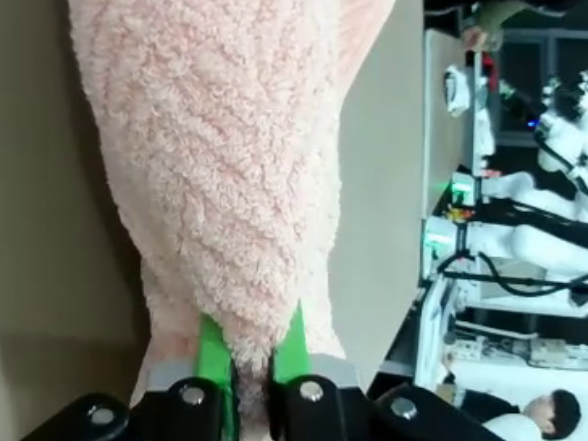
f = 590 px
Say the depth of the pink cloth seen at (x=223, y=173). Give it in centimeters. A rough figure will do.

~13 centimeters

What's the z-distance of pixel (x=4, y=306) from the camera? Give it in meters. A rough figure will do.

~0.17 meters

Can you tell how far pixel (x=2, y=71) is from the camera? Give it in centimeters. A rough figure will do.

~16 centimeters

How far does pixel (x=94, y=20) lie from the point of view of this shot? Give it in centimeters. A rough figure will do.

~13 centimeters

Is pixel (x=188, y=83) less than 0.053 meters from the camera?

No

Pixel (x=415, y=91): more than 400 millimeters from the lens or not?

Yes

